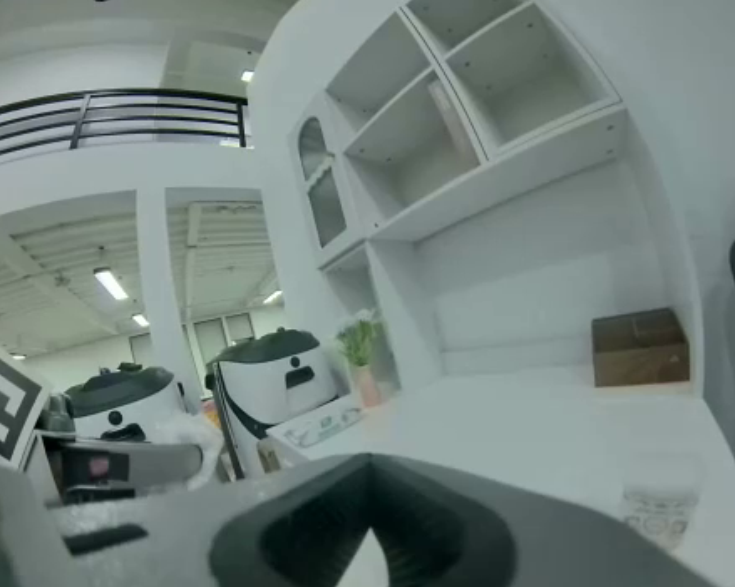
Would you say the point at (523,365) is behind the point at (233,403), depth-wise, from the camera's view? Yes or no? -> no
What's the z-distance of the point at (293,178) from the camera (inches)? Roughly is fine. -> I'd say 60 inches.
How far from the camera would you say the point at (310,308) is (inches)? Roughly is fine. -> I'd say 62 inches.
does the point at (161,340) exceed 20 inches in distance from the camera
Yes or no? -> yes
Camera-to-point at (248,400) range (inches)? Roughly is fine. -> Roughly 40 inches.
